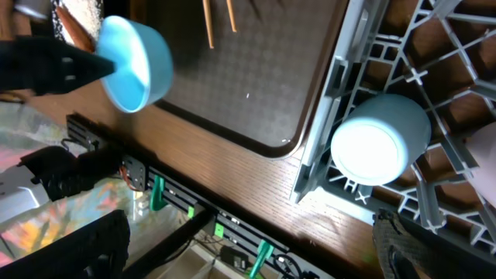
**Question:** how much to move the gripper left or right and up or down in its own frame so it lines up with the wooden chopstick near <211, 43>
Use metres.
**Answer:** 0.040 m left; 0.052 m up.

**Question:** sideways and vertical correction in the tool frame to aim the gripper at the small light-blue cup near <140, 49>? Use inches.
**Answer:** 4.9 in left; 1.7 in up.

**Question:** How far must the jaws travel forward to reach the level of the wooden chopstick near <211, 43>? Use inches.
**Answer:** Approximately 8.8 in.

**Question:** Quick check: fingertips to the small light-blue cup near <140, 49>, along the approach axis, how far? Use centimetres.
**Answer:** Approximately 23.4 cm.

